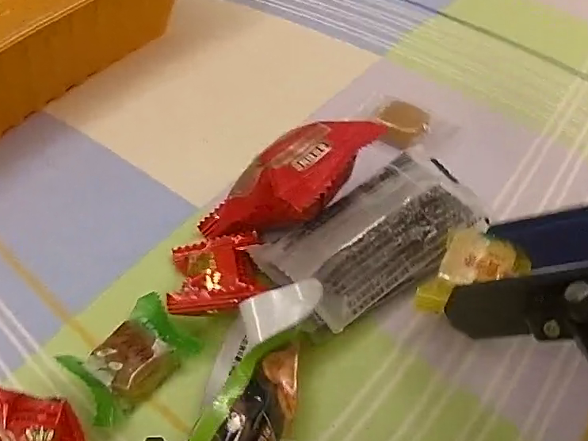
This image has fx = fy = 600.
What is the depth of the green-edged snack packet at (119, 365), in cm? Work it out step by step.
Actual size ~ 3.7 cm
Edge pixels: (88, 388), (178, 325)
Apparent size = sqrt((178 - 88)**2 + (388 - 325)**2) = 110 px
Depth = focal length * actual size / apparent size = 600 * 3.7 / 110 = 20.2 cm
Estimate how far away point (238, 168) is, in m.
0.26
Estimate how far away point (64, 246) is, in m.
0.24
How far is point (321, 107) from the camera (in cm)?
27.7
